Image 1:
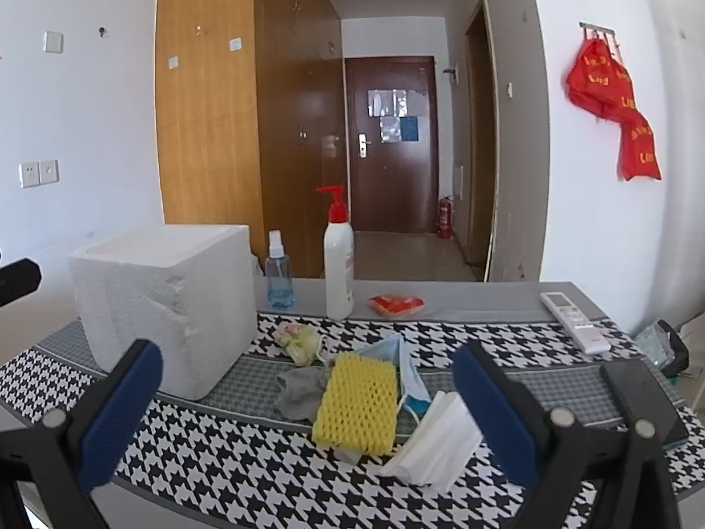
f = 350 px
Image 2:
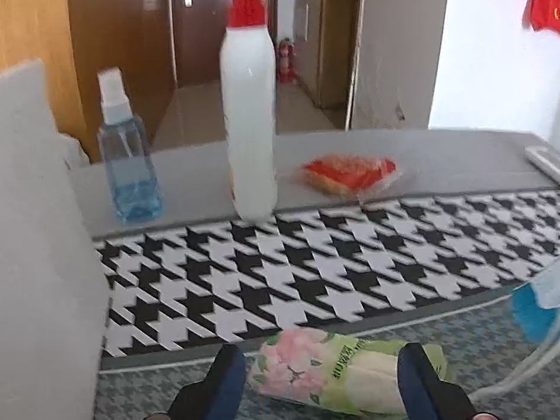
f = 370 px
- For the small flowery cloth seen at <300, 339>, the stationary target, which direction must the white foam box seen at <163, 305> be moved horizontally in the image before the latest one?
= right
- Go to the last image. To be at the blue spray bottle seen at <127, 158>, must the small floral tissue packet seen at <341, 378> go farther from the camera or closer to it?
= farther
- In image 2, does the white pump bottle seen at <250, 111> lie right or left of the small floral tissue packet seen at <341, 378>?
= left
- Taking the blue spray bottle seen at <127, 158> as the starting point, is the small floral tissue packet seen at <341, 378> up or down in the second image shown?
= down
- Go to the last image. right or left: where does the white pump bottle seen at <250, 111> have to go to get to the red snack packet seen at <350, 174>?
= right
